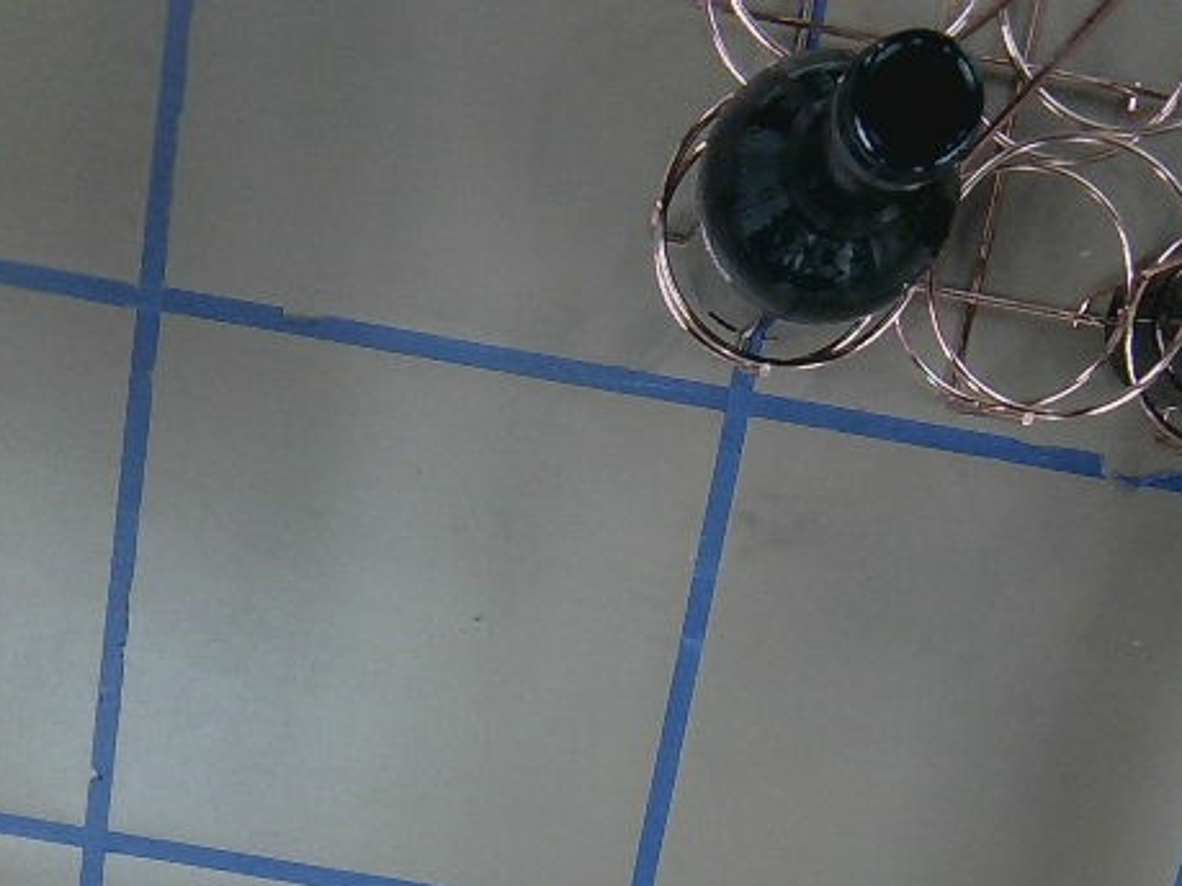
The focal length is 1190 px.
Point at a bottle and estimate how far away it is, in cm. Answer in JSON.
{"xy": [876, 114], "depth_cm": 23.0}
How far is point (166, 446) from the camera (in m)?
0.49
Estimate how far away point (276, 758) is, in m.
0.52
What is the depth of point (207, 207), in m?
0.47
